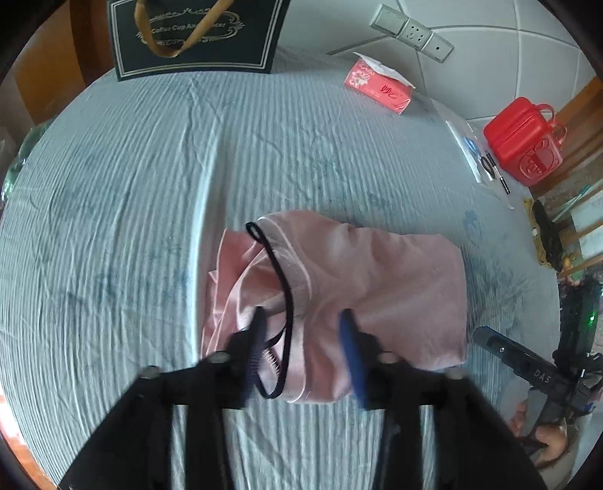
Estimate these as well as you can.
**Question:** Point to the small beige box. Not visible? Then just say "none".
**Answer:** none

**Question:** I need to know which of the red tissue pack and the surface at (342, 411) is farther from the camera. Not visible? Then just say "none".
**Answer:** the red tissue pack

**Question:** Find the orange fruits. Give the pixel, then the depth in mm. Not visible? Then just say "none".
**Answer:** none

